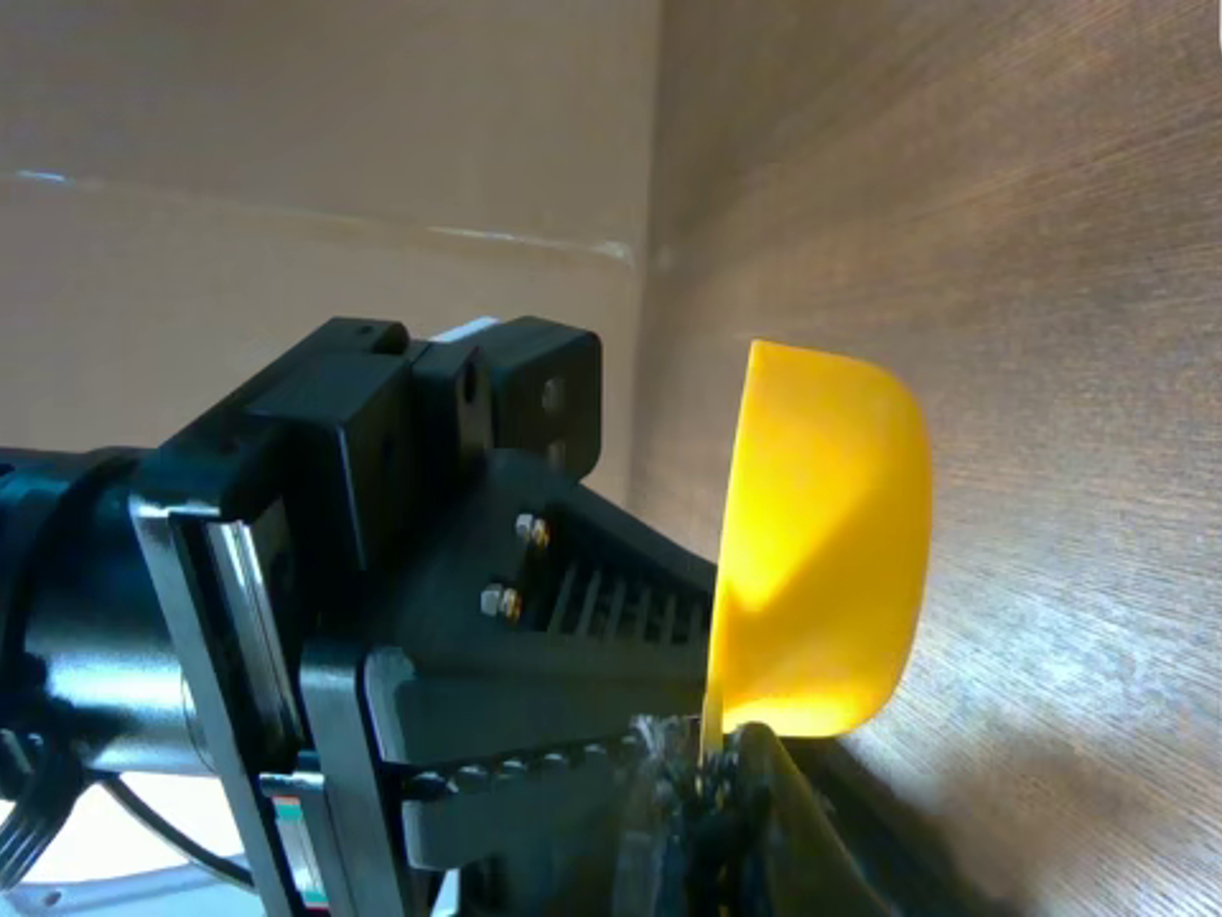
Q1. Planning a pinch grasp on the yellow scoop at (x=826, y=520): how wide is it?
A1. roughly 2.7cm

